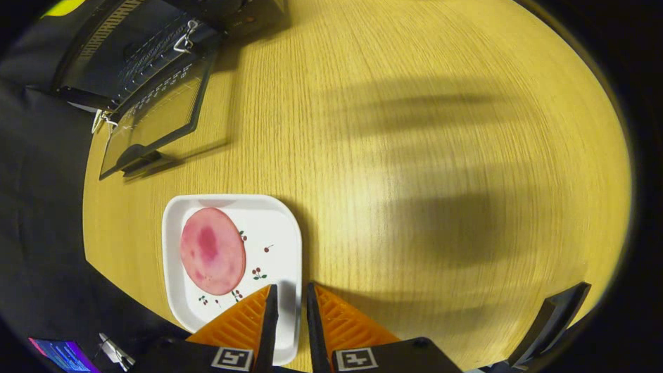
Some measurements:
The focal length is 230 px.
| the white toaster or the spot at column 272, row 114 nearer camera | can't see any white toaster |
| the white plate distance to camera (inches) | 5.7 |
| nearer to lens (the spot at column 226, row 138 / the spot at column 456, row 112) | spot at column 456, row 112 |
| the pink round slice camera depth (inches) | 6.1 |
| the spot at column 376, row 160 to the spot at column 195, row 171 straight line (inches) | 6.4 |
